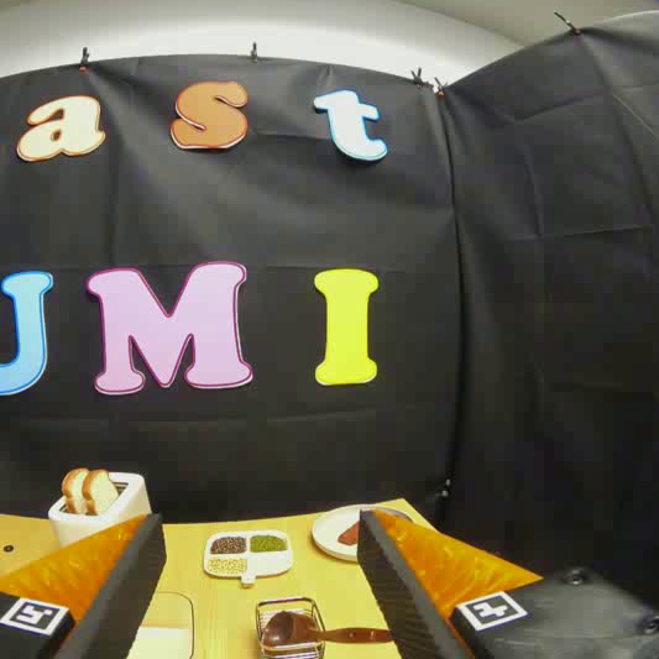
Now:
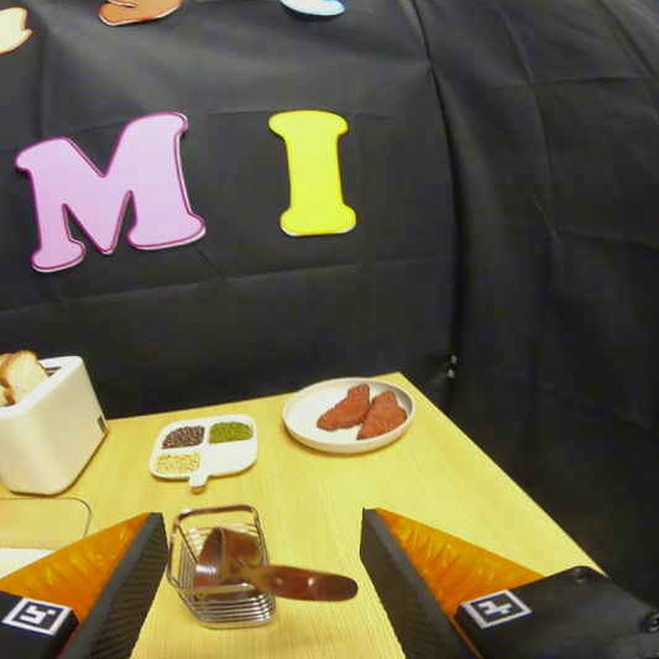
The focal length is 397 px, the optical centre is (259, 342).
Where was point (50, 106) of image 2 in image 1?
[121, 230]
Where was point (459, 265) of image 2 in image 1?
[459, 404]
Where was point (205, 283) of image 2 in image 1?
[247, 420]
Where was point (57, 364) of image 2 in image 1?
[123, 479]
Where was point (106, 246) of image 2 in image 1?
[165, 381]
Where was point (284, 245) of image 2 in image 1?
[316, 392]
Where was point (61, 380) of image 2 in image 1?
[131, 496]
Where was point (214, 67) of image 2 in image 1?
[272, 219]
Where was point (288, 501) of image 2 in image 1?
[322, 596]
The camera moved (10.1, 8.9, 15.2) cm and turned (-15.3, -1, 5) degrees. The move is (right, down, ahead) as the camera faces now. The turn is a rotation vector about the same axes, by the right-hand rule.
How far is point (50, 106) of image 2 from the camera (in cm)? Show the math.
Same point in image 1: (121, 230)
Lens distortion: too large to triangulate
Estimated depth ≈ 58.5 cm
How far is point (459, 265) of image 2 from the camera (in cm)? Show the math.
Same point in image 1: (459, 404)
Lens distortion: too large to triangulate
Estimated depth ≈ 84.9 cm
